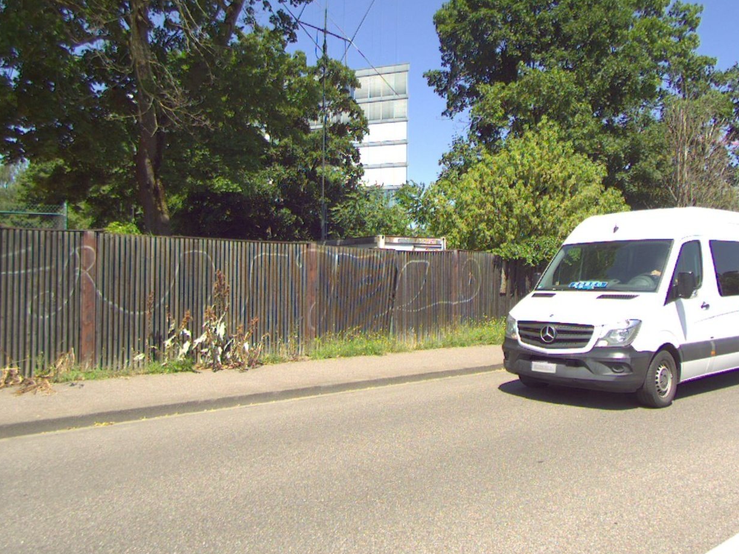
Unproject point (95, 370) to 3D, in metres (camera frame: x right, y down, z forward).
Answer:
(-3.93, 1.30, 8.32)

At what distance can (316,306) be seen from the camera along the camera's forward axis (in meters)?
11.3

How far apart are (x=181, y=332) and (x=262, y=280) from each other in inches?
67.3

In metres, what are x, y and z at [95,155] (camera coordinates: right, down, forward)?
(-7.34, -3.12, 15.41)

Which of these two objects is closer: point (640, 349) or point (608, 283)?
point (640, 349)

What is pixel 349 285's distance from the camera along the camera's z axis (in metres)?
11.7

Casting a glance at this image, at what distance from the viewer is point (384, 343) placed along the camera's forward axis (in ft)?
38.9

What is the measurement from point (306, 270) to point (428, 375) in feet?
10.1

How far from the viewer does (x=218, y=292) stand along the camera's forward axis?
9581mm

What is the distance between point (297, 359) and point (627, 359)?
5.08 meters

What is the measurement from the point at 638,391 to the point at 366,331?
16.9 ft

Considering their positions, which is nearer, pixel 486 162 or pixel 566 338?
pixel 566 338

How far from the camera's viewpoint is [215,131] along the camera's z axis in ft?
57.0

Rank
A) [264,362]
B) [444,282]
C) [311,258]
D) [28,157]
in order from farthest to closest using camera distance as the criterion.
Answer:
[28,157] > [444,282] > [311,258] > [264,362]

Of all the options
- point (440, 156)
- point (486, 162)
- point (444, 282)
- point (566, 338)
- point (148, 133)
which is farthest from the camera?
point (440, 156)

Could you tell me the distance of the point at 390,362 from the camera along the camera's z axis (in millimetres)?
10017

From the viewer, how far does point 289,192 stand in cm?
3104

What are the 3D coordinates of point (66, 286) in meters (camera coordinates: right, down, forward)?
(-4.39, 0.14, 8.35)

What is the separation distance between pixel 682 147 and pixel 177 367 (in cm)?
2530

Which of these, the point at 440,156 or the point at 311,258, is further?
the point at 440,156

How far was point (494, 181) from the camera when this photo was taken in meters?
19.3

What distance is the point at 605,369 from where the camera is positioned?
7.69 metres

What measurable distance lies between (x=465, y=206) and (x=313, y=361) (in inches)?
514
